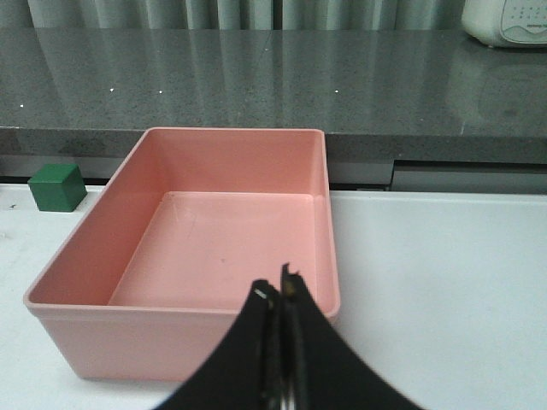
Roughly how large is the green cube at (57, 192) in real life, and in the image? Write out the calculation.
Real span: about 6.6 cm
Opposite edges: (57, 164), (57, 211)
Span in pixels = 211 - 164 = 47 px
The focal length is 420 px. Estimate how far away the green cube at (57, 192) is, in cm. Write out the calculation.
Distance from the camera = focal length * real span / span in pixels = 420 * 6.6 / 47 = 59.0 cm
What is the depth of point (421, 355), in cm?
39.0
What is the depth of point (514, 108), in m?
0.644
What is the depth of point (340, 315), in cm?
43.0
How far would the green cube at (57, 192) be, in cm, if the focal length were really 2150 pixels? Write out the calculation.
Distance from the camera = focal length * real span / span in pixels = 2150 * 6.6 / 47 = 301.9 cm
